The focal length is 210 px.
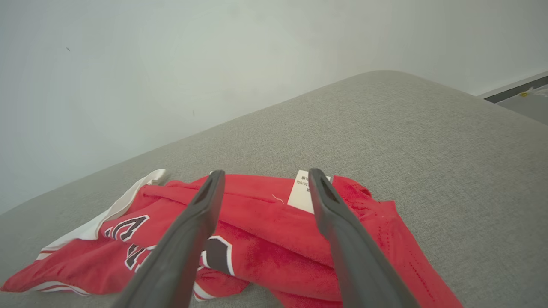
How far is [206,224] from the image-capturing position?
8.2 cm

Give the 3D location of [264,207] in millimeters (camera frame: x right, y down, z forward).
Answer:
(-9, 28, 158)

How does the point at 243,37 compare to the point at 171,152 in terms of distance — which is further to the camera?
the point at 243,37

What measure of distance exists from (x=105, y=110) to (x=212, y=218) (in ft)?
2.176

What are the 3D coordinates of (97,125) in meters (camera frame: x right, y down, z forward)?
(-0.499, -0.127, 0.567)

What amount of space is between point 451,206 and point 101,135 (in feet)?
2.562

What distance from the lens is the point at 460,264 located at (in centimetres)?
14.6

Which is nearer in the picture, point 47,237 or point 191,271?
point 191,271

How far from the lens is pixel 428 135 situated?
9.48 inches

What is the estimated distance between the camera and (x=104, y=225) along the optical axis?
21.5 centimetres

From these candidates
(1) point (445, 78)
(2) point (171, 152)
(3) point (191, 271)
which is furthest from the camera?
(1) point (445, 78)

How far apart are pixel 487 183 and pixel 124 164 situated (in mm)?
556

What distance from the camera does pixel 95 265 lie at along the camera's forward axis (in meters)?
0.188

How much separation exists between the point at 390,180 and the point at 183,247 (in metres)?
0.202

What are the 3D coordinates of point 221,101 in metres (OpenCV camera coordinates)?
(-0.154, -0.195, 0.589)

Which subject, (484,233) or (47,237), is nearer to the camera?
(484,233)

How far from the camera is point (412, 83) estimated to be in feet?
1.183

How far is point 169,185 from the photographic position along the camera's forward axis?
0.224 meters

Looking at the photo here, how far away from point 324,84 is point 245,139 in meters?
0.379

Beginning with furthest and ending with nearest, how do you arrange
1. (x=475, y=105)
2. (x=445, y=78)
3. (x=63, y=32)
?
(x=445, y=78) → (x=63, y=32) → (x=475, y=105)

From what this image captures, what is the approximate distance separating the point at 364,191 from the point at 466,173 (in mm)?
101

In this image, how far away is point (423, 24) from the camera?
1.808 ft

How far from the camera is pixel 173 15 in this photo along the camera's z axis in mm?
465
